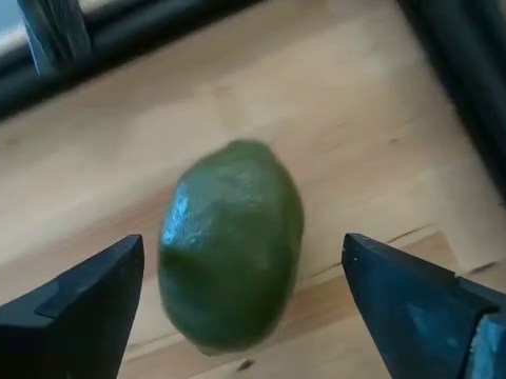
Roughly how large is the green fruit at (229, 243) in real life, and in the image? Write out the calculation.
Real size: about 7.2 cm
Opposite edges: (211, 352), (247, 141)
Size in pixels = sqrt((247 - 211)^2 + (352 - 141)^2) = 214 px
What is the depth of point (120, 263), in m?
0.08
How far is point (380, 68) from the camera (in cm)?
14.6
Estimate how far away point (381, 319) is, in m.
0.09
